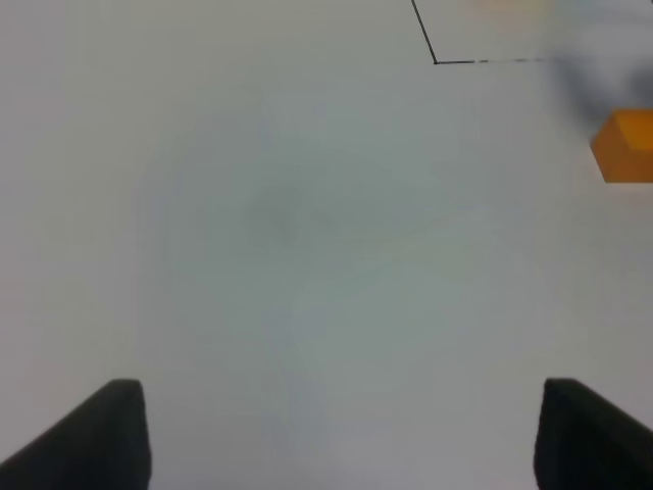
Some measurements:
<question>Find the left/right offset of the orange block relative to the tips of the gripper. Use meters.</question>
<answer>right 0.201 metres</answer>
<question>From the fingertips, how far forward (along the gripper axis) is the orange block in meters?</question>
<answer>0.324 metres</answer>
